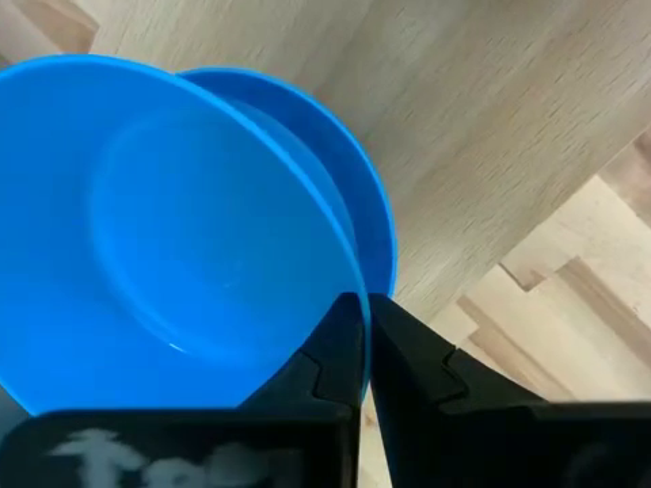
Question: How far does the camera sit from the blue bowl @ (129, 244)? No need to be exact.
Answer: approximately 0.15 m

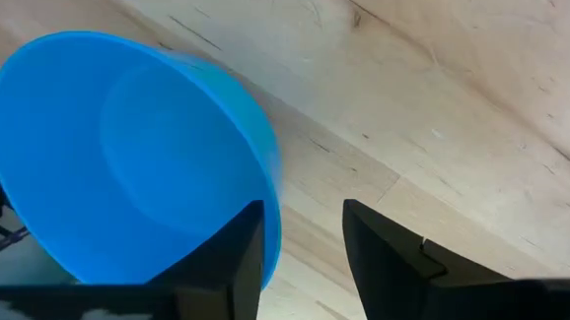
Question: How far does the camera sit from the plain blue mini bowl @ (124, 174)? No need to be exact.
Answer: approximately 0.17 m

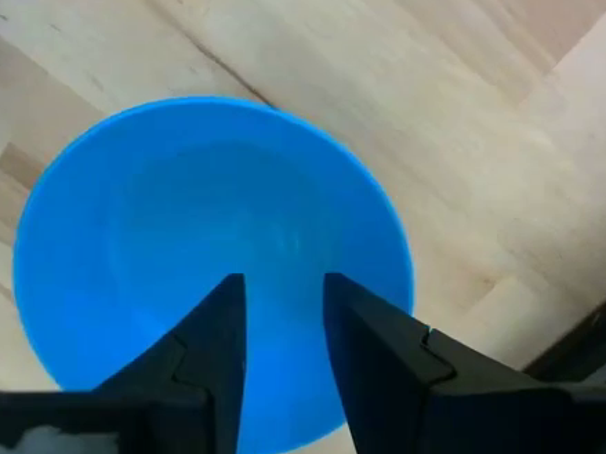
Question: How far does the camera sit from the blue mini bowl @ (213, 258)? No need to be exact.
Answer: approximately 0.17 m

